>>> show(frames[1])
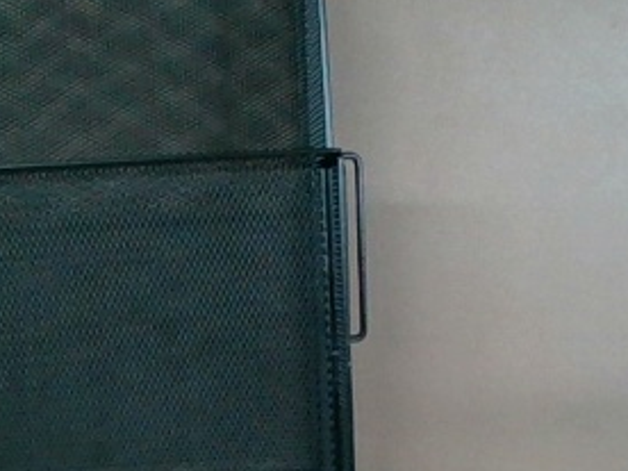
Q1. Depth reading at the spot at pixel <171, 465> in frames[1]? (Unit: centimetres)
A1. 54.7 centimetres

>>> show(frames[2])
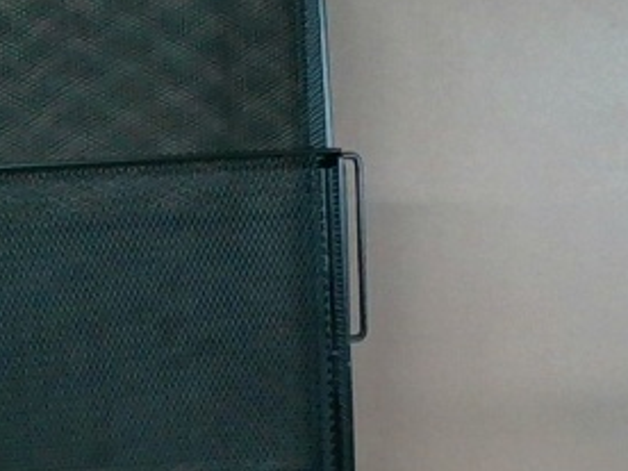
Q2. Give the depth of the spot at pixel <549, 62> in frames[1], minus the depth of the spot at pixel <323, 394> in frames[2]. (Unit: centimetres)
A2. 8.5 centimetres

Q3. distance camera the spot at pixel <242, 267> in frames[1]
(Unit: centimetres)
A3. 55.2 centimetres

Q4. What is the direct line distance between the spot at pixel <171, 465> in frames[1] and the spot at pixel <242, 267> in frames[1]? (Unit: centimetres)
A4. 13.5 centimetres

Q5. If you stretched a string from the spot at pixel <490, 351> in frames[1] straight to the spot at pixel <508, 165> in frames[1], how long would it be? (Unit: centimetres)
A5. 11.9 centimetres

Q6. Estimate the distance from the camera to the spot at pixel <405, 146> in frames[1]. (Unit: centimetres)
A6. 57.2 centimetres

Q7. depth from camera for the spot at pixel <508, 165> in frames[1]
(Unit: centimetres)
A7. 58.0 centimetres

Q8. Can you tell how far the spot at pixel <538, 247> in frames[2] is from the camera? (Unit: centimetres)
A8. 58.5 centimetres

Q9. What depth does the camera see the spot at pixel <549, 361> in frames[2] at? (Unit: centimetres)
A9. 58.8 centimetres

